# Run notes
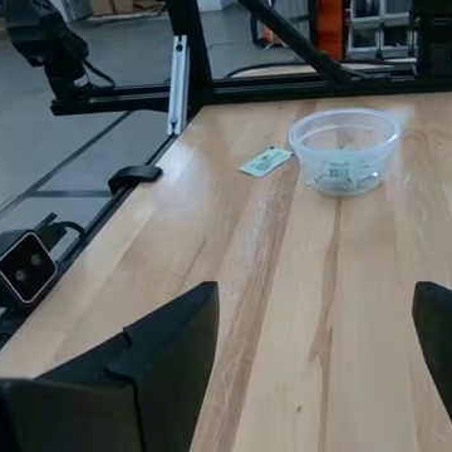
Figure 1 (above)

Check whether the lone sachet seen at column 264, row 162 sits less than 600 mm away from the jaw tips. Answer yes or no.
yes

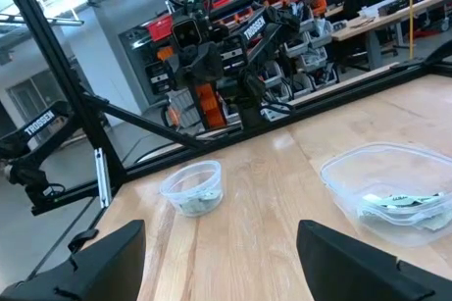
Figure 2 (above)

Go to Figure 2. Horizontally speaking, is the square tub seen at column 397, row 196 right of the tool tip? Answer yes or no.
yes

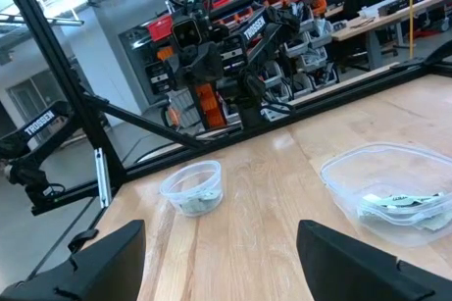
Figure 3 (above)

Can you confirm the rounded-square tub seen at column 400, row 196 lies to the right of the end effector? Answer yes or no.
yes

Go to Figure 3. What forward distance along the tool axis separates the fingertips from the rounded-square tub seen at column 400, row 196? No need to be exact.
216 mm

